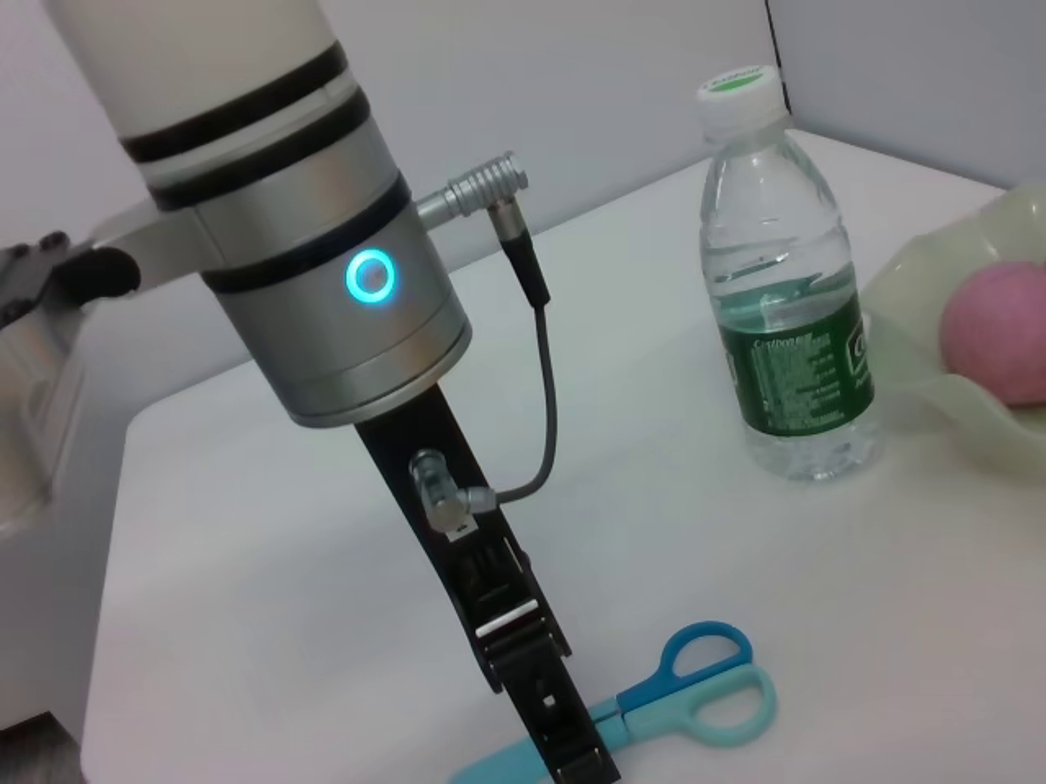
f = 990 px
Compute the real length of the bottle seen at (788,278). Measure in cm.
17.9
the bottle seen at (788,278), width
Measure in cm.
5.9
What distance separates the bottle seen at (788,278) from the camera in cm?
39.6
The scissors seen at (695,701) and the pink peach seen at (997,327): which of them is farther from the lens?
pink peach
